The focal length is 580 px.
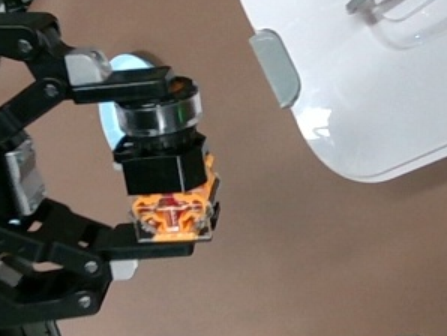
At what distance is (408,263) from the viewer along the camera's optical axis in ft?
1.96

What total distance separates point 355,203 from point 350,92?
235 mm

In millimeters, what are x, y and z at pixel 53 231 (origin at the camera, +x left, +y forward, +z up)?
(81, 285, -30)

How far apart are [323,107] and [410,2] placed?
0.340 feet

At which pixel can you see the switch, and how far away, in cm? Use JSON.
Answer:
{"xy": [169, 187], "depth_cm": 25.4}

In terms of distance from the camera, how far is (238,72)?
707mm

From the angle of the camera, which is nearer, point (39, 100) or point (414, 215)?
point (39, 100)

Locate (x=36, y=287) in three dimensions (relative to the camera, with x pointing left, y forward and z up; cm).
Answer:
(9.4, 30.4, -6.0)

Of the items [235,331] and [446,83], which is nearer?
[446,83]

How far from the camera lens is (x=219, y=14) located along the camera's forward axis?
707mm

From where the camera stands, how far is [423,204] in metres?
0.57

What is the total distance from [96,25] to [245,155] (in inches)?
13.81

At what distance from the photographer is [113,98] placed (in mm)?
244

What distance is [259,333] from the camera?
798 millimetres

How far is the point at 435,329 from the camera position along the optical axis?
23.33 inches

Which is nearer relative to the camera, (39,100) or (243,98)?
(39,100)

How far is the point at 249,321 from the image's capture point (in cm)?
80.8

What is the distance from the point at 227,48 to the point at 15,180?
1.579 ft
